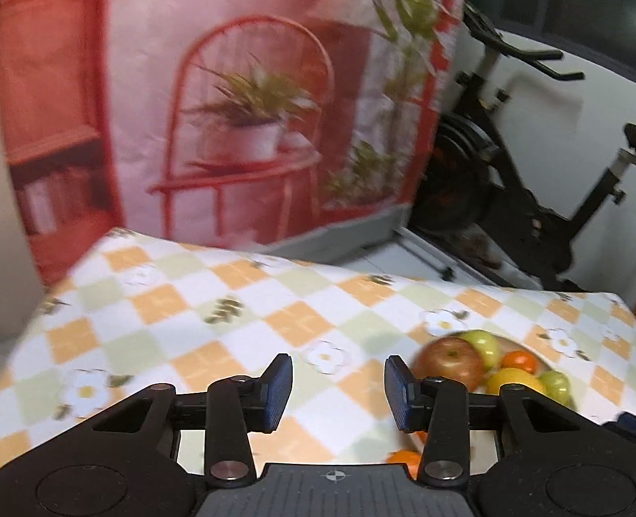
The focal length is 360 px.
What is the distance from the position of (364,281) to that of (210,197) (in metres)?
0.483

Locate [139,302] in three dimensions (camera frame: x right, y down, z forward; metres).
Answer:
(-0.204, 0.047, 0.378)

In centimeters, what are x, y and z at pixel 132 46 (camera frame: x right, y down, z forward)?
(-32.9, -37.6, 50.2)

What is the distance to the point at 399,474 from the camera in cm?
5.8

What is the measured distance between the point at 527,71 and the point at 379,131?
30.28 inches

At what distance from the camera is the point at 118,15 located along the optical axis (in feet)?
1.472

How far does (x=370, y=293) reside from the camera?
446mm

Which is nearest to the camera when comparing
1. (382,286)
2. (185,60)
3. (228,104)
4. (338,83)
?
(382,286)

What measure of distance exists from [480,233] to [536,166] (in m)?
0.380

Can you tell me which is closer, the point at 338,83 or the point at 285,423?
the point at 285,423

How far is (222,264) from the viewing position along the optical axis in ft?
1.500

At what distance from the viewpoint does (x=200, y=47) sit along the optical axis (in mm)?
588

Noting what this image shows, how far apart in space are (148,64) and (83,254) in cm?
39.2

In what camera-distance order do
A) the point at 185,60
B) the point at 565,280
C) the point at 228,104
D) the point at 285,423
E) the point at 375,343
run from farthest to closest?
1. the point at 565,280
2. the point at 228,104
3. the point at 185,60
4. the point at 375,343
5. the point at 285,423

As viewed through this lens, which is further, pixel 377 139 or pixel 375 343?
pixel 377 139

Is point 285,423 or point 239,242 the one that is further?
point 239,242

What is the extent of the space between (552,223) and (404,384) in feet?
3.855

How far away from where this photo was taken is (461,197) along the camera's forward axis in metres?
1.292

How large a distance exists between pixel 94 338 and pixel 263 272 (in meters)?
0.221

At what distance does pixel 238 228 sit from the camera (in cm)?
89.8

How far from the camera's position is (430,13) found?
2.921 feet

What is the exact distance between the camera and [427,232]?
1461 millimetres

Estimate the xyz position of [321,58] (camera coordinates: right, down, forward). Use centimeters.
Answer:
(0.4, -47.8, 77.9)
